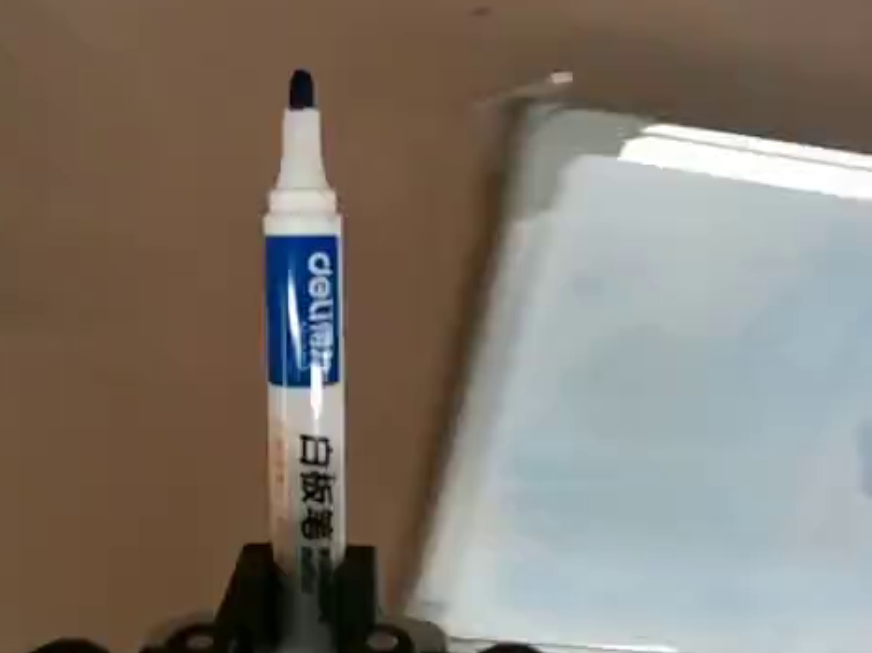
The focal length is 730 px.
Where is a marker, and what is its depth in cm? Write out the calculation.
Pixel: (304, 281)
Edges: (271, 414), (344, 413)
Size in the image = sqrt((344 - 271)**2 + (414 - 413)**2) = 73 px
True size ~ 1.3 cm
Distance from the camera = focal length * true size / size in the image = 730 * 1.3 / 73 = 13.0 cm
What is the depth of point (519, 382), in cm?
33.0
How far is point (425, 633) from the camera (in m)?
0.378
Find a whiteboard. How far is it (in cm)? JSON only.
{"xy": [695, 481], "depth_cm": 35.7}
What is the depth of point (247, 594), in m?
0.126
